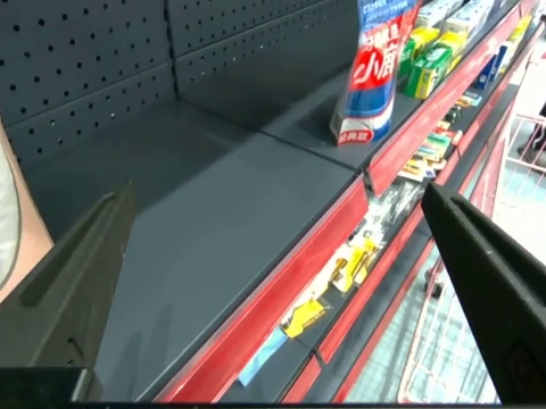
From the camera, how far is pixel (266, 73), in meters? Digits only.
0.638
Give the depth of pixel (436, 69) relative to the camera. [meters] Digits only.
0.546
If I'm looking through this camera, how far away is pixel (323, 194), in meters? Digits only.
0.398
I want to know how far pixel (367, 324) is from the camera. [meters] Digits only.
1.197
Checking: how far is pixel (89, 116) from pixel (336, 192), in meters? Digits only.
0.336
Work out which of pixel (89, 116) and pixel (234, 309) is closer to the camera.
pixel (234, 309)
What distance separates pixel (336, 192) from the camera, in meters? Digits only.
0.404
